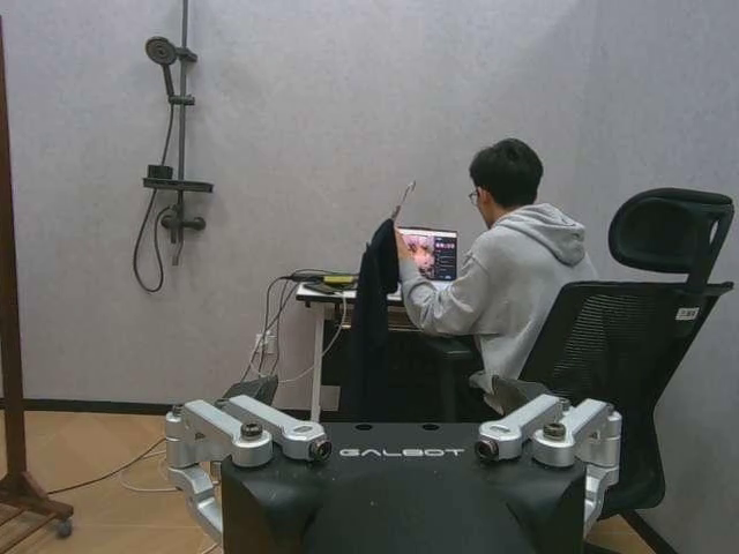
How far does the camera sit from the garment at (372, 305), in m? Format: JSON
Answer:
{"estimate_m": 1.219}
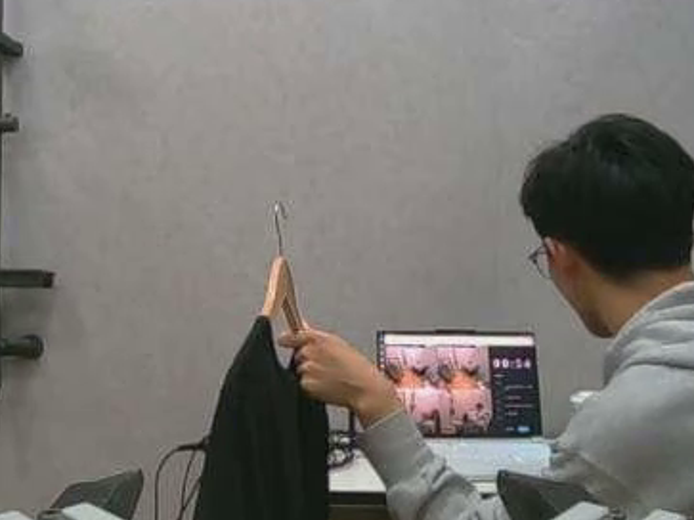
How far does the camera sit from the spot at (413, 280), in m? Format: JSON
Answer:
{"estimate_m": 1.833}
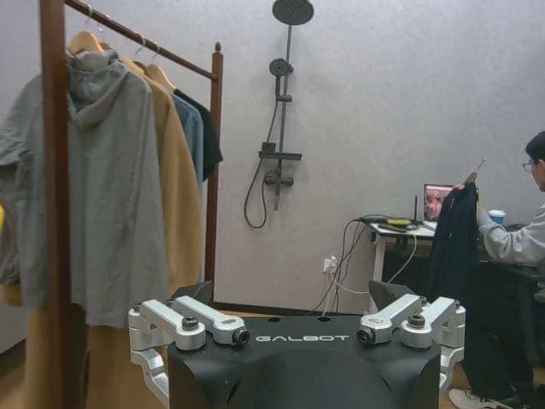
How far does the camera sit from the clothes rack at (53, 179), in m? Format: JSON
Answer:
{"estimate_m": 0.849}
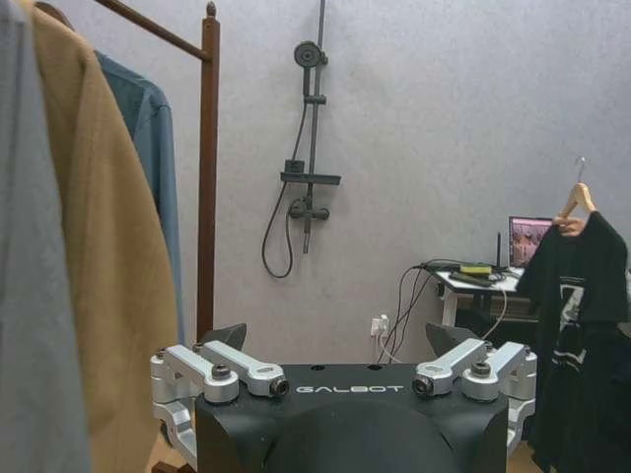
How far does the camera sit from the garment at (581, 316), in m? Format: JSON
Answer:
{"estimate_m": 1.010}
